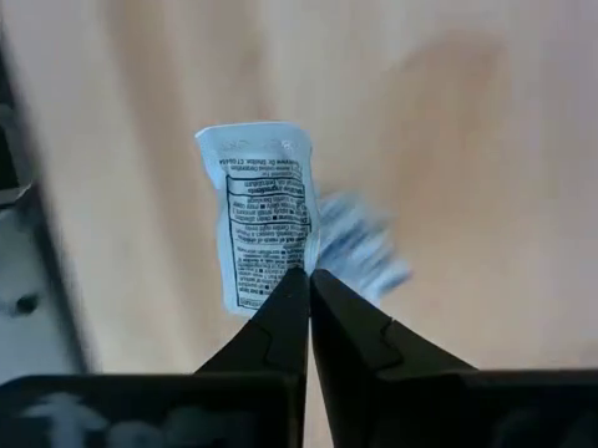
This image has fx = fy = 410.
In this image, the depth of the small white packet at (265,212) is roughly 12.1 cm.
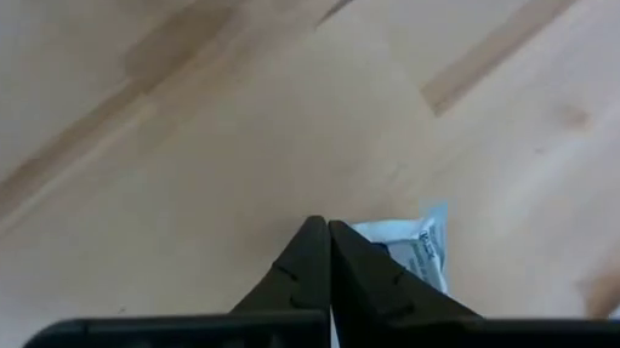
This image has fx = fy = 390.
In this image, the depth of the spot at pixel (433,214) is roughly 12.9 cm.
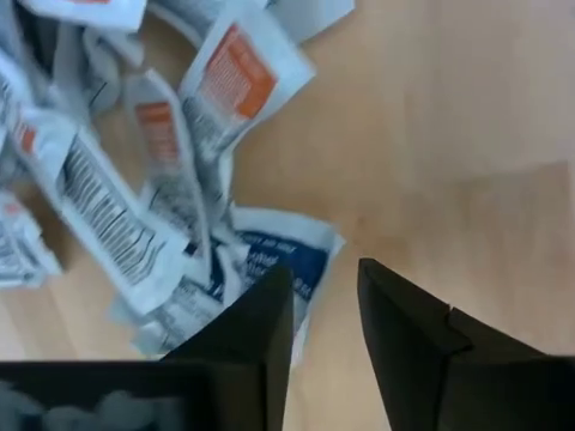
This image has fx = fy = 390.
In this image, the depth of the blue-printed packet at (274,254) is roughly 11.8 cm.
